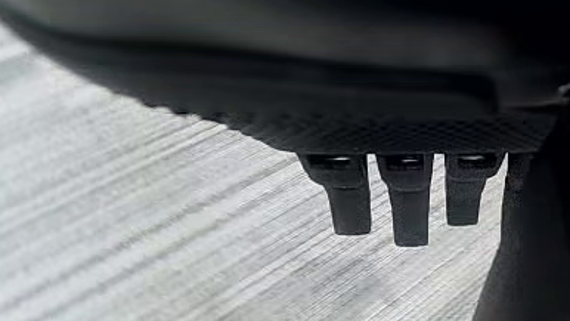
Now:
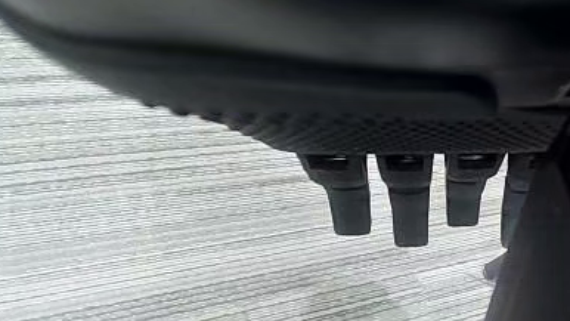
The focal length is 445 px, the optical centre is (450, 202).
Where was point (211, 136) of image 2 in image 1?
hidden
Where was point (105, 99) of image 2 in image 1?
[239, 241]
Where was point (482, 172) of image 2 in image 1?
on the gripper
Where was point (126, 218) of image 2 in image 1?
out of view
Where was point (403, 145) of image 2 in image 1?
on the gripper
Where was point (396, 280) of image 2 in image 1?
hidden
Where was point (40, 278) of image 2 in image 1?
out of view
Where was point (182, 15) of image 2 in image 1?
on the gripper
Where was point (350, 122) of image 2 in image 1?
on the gripper
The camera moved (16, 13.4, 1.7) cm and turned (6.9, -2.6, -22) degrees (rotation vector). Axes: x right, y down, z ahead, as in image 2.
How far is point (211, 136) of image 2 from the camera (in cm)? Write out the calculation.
Same point in image 1: hidden, so can't triangulate
Depth ~ 53.5 cm
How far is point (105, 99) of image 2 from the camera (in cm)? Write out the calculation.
Same point in image 1: (239, 241)
Lens distortion: small
With the camera's turn undone = (239, 241) rotated by (-6.9, 2.6, 22) degrees = (252, 215)
Disparity in x = 252 - 105 = 147 px
Pixels from centre = 252 - 450 = -198 px
Depth = (focal length * move right - pixels from centre * move ahead) / disparity = (445 * 16 - (-198) * 1.7) / 147 = (7120 - (-336.6)) / 147 = 7456.6 / 147 = 50.7 cm
